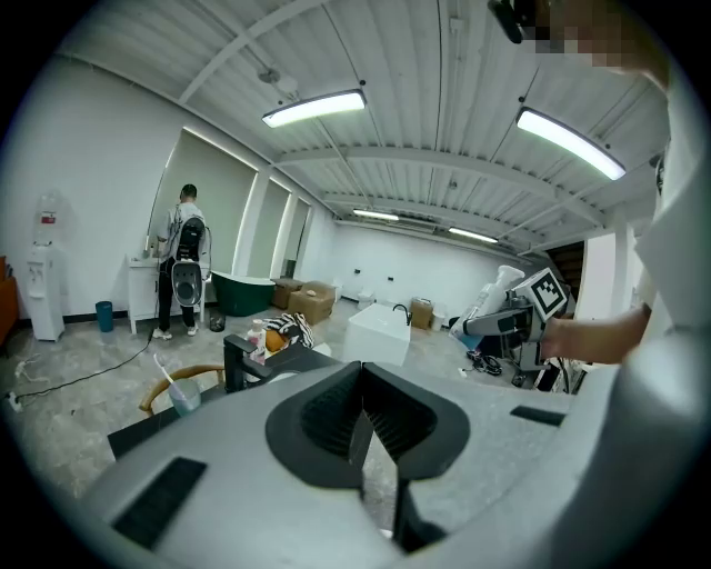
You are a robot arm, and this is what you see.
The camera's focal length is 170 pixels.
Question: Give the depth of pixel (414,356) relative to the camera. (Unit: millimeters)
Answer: approximately 2524 mm

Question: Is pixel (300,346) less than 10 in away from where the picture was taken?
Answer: no

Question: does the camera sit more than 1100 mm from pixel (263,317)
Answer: yes

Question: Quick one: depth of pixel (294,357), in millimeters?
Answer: approximately 679 mm

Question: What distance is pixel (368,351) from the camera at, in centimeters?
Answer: approximately 179.6 cm

